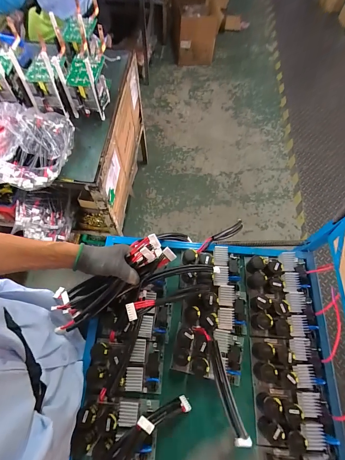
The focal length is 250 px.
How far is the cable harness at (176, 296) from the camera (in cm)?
50.2
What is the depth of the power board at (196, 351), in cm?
54.1
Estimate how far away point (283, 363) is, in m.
0.516
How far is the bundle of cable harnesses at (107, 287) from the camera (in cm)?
53.2
